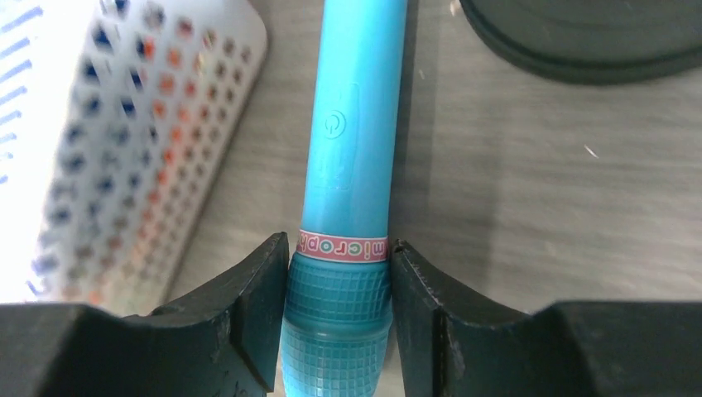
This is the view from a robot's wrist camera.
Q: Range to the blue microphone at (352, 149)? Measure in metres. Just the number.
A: 0.124
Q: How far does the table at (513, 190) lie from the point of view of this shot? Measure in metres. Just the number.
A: 0.132
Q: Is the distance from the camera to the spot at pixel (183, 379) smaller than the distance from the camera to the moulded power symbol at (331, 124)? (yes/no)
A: yes
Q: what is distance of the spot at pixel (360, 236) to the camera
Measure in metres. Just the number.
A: 0.123
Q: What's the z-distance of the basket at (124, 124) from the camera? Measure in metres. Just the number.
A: 0.115
